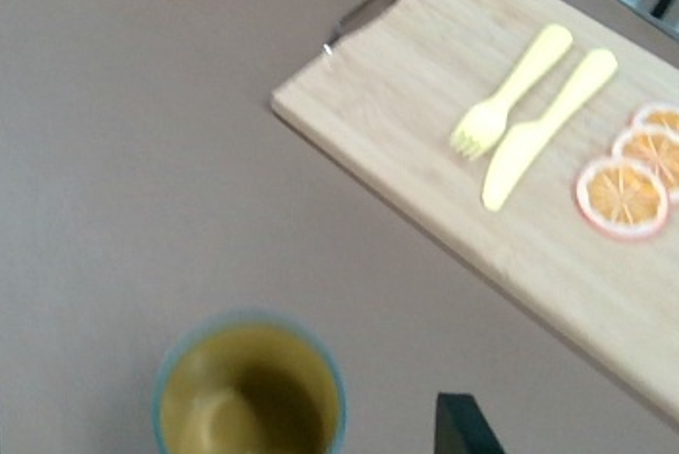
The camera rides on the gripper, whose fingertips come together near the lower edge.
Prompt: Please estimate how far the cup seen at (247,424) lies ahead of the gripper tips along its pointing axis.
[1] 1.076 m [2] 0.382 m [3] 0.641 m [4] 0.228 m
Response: 4

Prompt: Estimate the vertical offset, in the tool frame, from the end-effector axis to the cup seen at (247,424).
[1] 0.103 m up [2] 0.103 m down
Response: 2

